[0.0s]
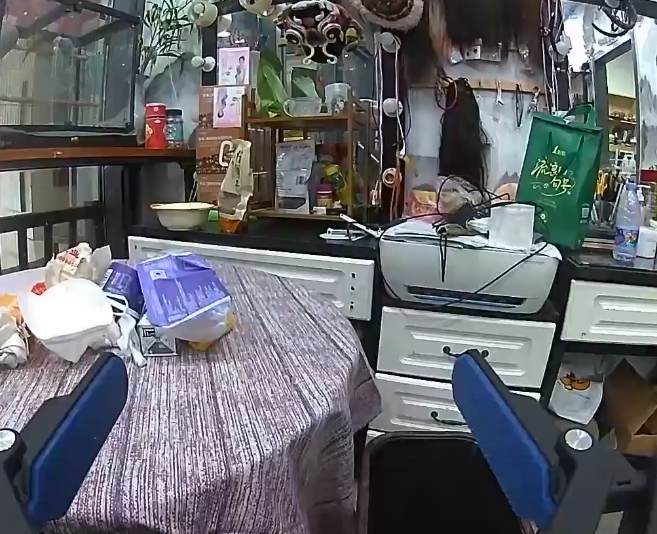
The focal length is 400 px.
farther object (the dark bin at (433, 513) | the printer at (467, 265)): the printer
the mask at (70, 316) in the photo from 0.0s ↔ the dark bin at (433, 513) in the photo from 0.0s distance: 63.6 cm
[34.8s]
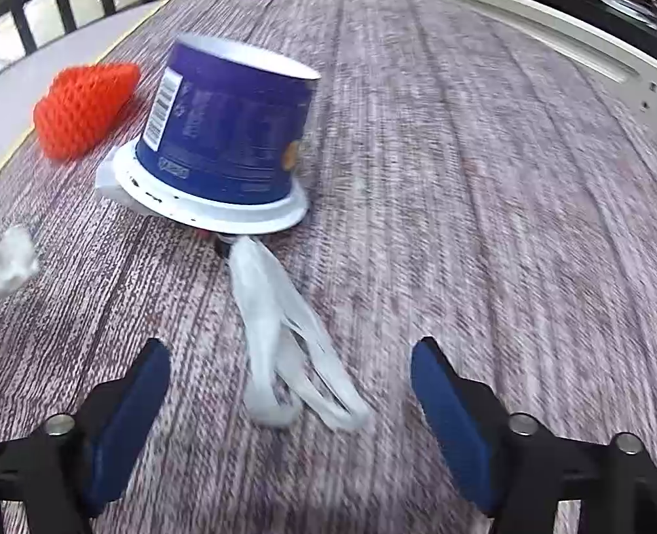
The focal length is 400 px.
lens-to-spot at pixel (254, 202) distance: 16.1 cm
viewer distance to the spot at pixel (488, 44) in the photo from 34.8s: 33.0 cm
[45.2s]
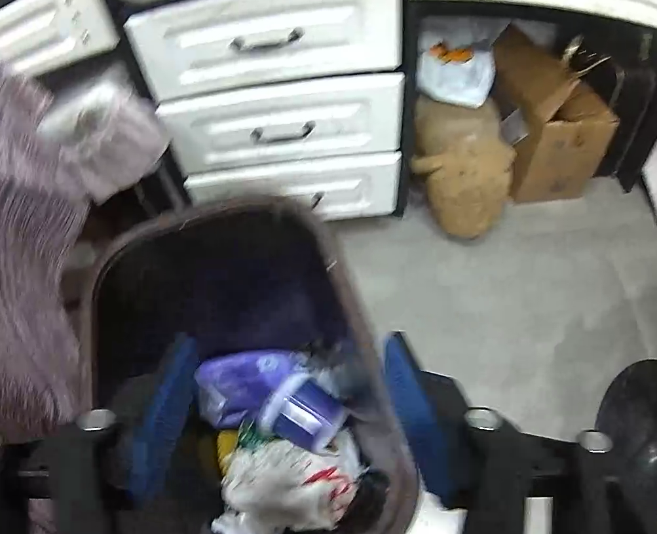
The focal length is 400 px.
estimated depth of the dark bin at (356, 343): 26.6 cm
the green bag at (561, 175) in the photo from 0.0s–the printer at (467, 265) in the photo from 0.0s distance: 34.9 cm
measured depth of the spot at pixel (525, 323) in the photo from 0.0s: 86.1 cm
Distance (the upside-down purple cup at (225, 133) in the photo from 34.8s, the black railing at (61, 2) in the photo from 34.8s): 123.5 cm
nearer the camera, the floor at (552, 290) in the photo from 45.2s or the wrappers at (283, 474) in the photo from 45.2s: the wrappers
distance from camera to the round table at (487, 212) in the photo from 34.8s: 19.7 cm
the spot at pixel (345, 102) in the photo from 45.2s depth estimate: 66.2 cm
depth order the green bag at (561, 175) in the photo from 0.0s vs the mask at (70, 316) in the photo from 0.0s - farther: the green bag
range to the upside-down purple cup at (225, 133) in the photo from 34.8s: 14.2 cm
